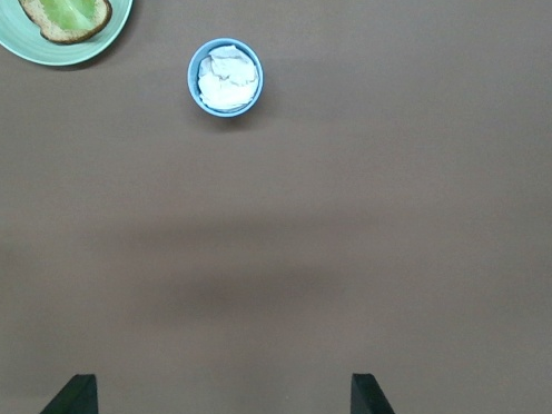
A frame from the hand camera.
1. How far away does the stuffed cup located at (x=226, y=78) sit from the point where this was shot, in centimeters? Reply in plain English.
It's roughly 48.3 cm from the lens.
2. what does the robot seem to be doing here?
it may be about to do something with the food on the table, maybe making a sandwich, but the photo doesn't show for sure.
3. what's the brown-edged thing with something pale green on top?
it looks like a slice of bread with a piece of lettuce on it.
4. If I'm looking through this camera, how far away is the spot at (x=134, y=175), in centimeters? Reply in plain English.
I'd estimate 56.8 cm.
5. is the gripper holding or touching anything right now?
no, its jaws are open and there's nothing between them.
